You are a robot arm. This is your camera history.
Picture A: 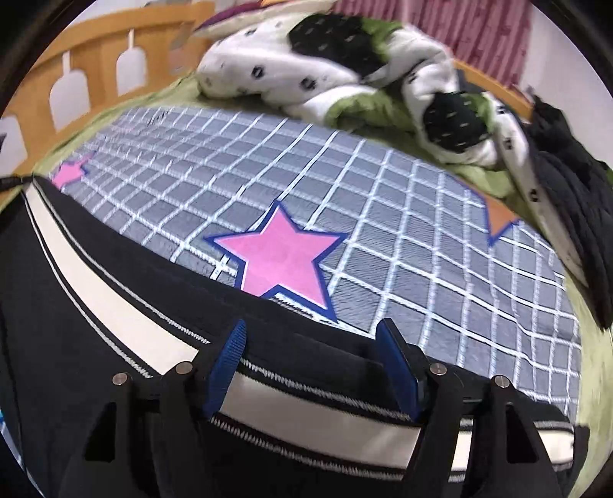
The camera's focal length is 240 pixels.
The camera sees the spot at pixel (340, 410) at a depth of twelve centimetres.
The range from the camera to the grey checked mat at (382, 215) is twenty-four centimetres.
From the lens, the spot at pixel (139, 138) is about thirty-one centimetres away.
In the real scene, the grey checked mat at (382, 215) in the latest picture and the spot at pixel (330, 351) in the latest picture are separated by sixteen centimetres, point to point.
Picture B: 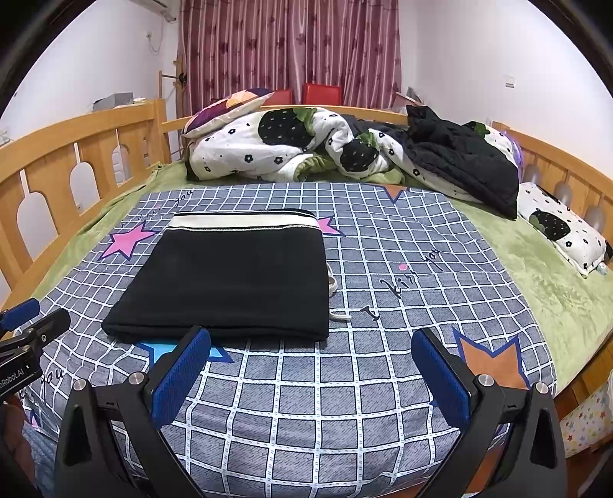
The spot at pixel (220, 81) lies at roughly one hundred seventy-two centimetres from the camera.
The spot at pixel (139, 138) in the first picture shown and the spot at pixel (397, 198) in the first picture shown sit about forty-five centimetres from each other.
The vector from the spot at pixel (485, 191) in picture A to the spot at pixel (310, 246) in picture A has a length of thirty-nine centimetres.
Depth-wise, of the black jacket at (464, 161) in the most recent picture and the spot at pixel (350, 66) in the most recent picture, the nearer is the black jacket at (464, 161) in the most recent picture.
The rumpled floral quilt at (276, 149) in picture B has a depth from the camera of sixty-six centimetres.
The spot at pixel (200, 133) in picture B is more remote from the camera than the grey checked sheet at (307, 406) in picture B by forty-six centimetres.
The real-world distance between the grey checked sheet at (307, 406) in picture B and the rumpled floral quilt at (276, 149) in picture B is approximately sixty-seven centimetres.
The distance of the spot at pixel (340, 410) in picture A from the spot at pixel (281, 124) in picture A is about thirty-seven centimetres.
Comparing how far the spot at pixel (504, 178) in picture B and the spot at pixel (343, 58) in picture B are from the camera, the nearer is the spot at pixel (504, 178) in picture B.
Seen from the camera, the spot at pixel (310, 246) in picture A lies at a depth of twenty-one centimetres.
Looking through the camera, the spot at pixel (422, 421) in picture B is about eighteen centimetres away.
